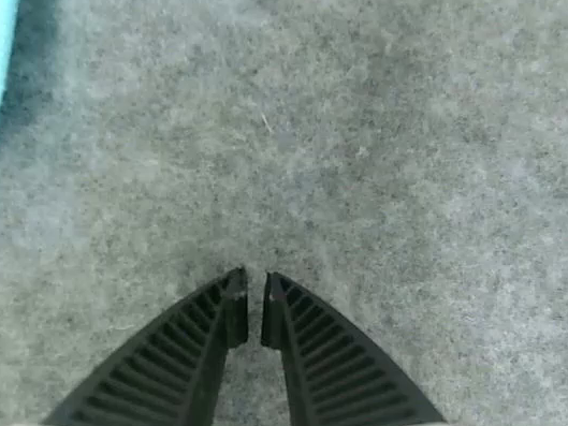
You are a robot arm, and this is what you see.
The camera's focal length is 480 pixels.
- the surface at [35, 307] z-depth: 157 mm.
- point-to-point distance the surface at [249, 13]–the surface at [35, 307]: 123 mm.
- the surface at [76, 6] distance from lens: 166 mm.
- the surface at [92, 111] depth estimate: 164 mm.
- dist the surface at [280, 308] to the surface at [472, 316]: 88 mm.
- nearer the camera, the surface at [11, 41] or the surface at [280, 308]: The surface at [280, 308].
- the surface at [249, 13] distance to camera: 172 mm.
